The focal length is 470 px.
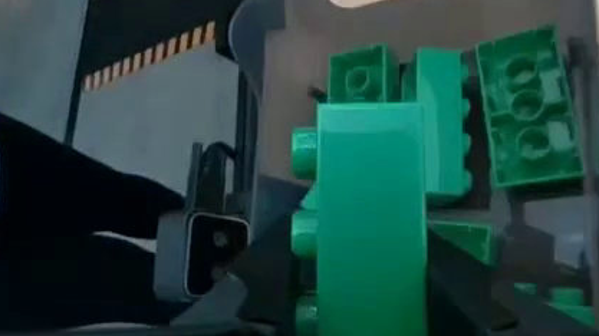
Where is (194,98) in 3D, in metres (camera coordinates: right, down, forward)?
(-0.335, -0.224, 1.491)

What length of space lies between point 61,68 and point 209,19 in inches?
33.26

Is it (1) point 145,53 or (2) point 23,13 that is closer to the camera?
(1) point 145,53

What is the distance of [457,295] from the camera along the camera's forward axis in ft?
0.226

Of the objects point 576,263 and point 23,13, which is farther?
point 23,13

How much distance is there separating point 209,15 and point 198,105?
12.76 inches

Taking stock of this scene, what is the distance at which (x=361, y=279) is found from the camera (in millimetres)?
79

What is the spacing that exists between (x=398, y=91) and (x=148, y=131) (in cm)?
148.8

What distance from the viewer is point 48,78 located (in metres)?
2.029

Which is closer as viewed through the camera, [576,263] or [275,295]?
[275,295]

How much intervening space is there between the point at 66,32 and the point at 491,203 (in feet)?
7.255

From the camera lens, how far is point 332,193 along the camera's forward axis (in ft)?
0.267

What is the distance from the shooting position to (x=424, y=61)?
19.1 cm

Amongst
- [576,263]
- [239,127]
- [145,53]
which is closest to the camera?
[576,263]

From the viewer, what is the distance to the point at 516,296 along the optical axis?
2.68 inches

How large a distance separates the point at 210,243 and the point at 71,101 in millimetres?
1879

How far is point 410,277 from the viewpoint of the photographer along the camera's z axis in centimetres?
7.9

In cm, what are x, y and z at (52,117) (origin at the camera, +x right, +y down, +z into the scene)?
(-102.6, -21.3, 193.5)

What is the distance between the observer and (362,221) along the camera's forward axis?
0.264 feet

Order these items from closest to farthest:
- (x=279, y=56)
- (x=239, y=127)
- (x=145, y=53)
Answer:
(x=279, y=56) < (x=239, y=127) < (x=145, y=53)

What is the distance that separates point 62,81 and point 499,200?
209.7 cm

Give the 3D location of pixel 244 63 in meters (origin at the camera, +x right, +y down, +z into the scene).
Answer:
(-0.026, -0.049, 0.218)

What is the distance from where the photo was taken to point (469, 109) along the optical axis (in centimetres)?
19.9
